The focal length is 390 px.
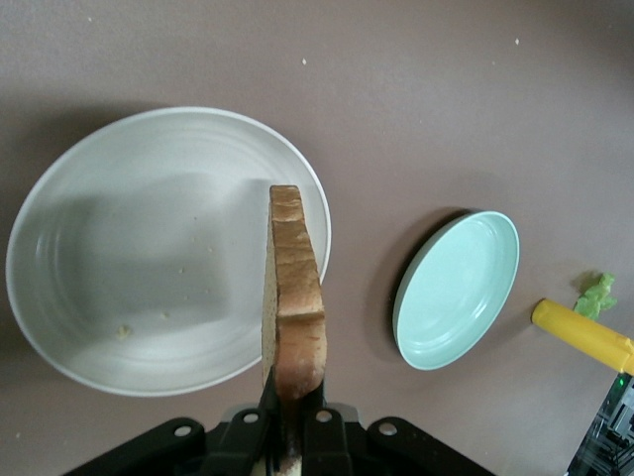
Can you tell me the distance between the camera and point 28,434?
25.7 cm

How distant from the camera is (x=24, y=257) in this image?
0.656ft

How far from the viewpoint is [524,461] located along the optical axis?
3.117ft

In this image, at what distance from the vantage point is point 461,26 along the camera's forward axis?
0.33 meters

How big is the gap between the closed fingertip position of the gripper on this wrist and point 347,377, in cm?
28.0

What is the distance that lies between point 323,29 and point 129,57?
0.423 feet

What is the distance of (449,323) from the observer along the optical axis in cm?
48.7

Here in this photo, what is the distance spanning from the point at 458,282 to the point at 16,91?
1.435 feet

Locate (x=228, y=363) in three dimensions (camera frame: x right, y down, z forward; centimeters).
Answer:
(-7.4, 9.7, 30.9)

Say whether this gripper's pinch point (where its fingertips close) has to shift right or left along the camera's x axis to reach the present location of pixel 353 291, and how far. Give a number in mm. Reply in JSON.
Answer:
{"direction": "right", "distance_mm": 43}

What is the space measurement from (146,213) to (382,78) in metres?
0.21

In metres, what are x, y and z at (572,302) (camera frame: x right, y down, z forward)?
(0.474, 0.114, 0.717)

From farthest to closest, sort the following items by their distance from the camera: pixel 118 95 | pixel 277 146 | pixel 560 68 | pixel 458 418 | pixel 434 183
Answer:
pixel 458 418 > pixel 560 68 > pixel 434 183 > pixel 277 146 > pixel 118 95

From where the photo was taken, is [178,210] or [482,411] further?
[482,411]

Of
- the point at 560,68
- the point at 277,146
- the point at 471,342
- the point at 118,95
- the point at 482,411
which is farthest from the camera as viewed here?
the point at 482,411

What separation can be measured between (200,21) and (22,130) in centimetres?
11.4

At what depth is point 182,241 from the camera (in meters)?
0.25

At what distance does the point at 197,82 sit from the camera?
0.23 metres

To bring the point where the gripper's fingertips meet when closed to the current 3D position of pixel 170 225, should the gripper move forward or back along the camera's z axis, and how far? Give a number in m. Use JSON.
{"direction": "forward", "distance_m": 0.078}

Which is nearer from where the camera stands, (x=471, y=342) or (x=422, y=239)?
(x=422, y=239)

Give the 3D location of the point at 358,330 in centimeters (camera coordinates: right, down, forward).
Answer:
(4.0, 9.3, 40.6)

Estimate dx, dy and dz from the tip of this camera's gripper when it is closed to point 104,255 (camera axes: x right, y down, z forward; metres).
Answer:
(-0.119, -0.055, 0.065)

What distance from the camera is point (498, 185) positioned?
0.45 m

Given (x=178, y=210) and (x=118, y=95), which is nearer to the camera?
(x=118, y=95)

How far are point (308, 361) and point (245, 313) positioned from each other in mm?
188

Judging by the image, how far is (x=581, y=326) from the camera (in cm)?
59.2

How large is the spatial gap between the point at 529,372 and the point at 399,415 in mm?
362
